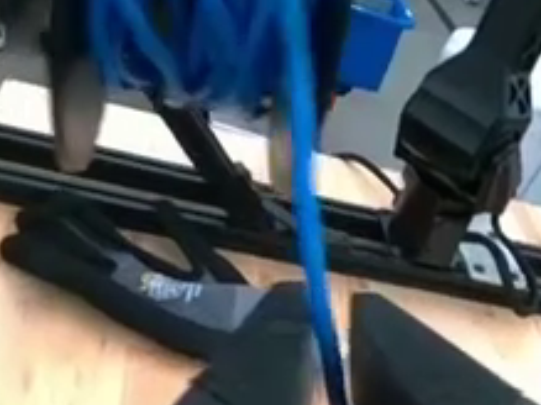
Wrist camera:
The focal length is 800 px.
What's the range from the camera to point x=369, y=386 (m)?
0.086m.
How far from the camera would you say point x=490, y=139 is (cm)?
54.6cm.
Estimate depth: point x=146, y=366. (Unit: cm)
46.8cm.
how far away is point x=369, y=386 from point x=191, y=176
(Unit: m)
0.533m.
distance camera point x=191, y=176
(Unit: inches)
24.1in.
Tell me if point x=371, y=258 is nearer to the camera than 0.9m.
Yes.
